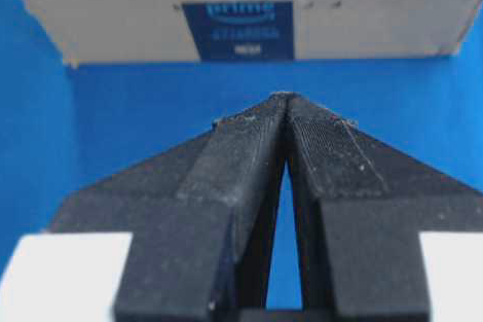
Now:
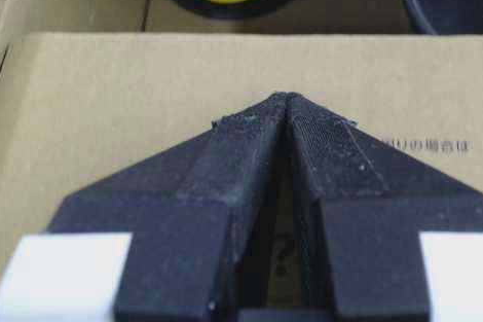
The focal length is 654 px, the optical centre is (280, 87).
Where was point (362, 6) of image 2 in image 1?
out of view
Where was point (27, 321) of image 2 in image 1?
on the gripper
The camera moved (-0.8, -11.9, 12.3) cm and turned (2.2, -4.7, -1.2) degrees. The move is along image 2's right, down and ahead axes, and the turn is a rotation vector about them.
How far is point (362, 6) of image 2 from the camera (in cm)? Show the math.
Same point in image 1: out of view, so can't triangulate
Depth by eye ≈ 28.7 cm
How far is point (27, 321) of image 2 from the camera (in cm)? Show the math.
Same point in image 1: it moves with the camera, so can't triangulate
Depth by eye ≈ 6.2 cm
